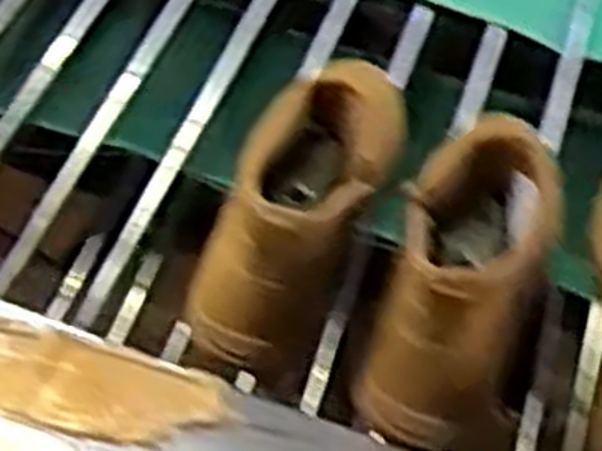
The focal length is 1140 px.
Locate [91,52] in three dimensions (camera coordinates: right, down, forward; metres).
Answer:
(-0.222, -0.184, 1.192)

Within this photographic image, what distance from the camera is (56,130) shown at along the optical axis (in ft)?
4.180

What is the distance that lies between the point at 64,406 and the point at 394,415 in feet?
0.713

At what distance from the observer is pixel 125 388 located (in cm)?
74.1

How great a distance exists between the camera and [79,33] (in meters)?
0.969

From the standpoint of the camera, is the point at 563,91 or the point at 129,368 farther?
the point at 563,91

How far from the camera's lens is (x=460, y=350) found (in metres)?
0.713

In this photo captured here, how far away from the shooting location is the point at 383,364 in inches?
29.61

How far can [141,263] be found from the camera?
1.205 meters

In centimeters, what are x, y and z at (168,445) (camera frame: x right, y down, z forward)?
(-8.4, 13.9, 72.6)

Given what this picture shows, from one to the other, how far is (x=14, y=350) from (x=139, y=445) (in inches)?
4.18

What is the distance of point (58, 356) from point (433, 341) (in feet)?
0.796

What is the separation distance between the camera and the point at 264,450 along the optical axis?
732 millimetres

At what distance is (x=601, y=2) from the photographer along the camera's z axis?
1.101 meters

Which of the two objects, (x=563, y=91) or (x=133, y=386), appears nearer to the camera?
(x=133, y=386)

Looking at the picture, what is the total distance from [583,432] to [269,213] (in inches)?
11.73

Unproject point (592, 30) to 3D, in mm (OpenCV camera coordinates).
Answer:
(262, -176, 1053)

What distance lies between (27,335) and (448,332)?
0.905 feet

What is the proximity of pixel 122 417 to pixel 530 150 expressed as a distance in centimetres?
30.6

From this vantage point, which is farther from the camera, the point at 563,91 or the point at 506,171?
the point at 563,91

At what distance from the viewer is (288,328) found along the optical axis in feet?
4.154
